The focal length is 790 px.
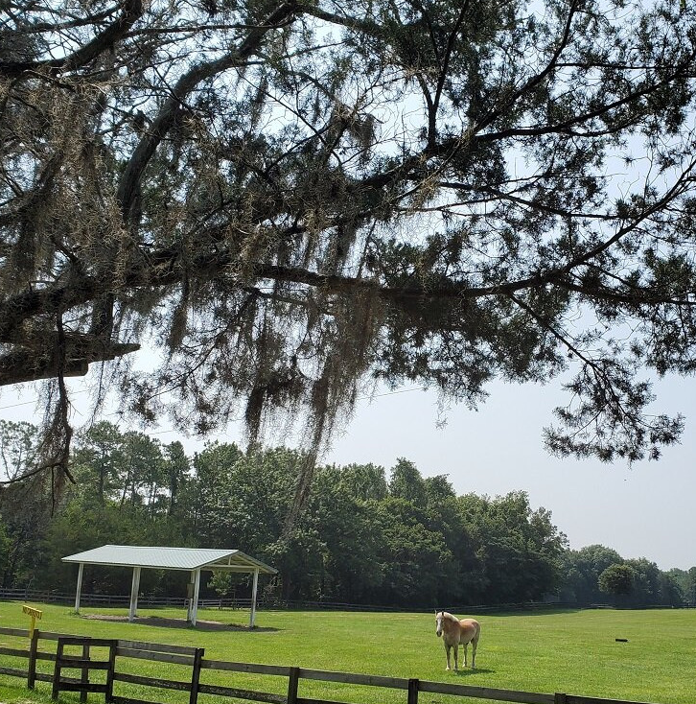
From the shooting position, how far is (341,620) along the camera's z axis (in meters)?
39.1

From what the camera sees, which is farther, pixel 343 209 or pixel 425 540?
pixel 425 540

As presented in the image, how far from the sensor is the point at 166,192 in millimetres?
5524

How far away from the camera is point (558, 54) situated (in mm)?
5058

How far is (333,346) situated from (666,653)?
24.6m

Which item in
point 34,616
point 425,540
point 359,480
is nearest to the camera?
point 34,616

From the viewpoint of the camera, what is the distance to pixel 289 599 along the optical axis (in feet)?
182

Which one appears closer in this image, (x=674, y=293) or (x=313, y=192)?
(x=313, y=192)

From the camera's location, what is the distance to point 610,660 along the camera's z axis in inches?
882

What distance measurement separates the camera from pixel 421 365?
19.6 feet

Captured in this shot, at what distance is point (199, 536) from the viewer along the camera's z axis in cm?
5614

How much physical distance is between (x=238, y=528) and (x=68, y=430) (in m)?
52.4

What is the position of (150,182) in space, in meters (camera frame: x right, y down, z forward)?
(-1.42, -1.21, 5.68)

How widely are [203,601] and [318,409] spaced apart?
143 ft

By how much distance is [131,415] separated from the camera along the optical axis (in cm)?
493

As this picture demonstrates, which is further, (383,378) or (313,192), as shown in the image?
(383,378)

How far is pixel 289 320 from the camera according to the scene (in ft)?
15.3

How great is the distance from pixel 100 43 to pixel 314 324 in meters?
2.20

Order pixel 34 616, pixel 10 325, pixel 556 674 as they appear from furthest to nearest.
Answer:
pixel 556 674, pixel 34 616, pixel 10 325

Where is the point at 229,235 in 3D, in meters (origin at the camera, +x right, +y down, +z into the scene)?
(-0.64, -0.62, 4.25)

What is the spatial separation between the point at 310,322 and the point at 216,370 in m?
0.69

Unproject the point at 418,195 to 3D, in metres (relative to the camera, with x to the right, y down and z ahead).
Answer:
(0.38, -0.84, 4.26)

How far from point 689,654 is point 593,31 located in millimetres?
24369
